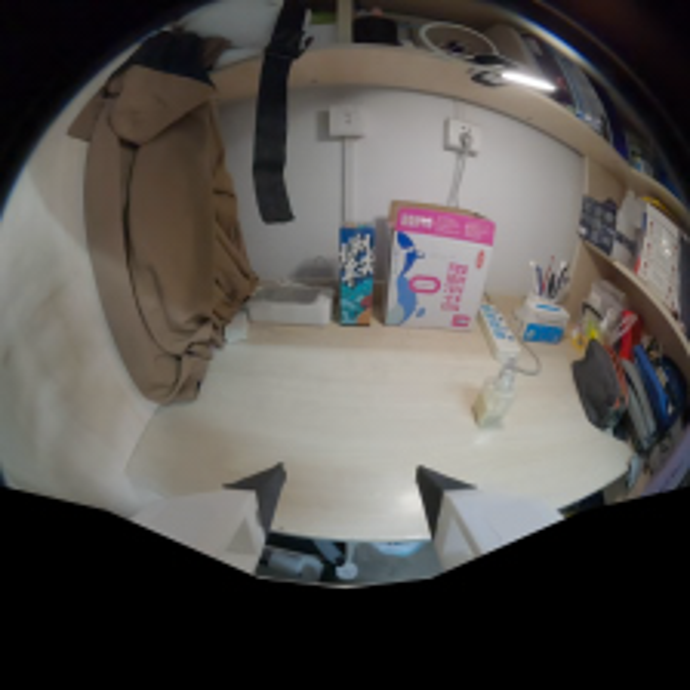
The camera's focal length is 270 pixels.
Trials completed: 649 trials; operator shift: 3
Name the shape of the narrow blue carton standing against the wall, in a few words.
Tall, upright rectangular box
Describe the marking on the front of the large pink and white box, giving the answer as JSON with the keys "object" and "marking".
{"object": "pink and white box", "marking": "a large pink 0, pink characters and blue splash shapes"}
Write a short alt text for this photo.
Fisheye view of a cluttered pale desk
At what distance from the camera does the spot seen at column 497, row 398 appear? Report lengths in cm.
approximately 36.2 centimetres
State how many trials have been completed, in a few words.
649 trials
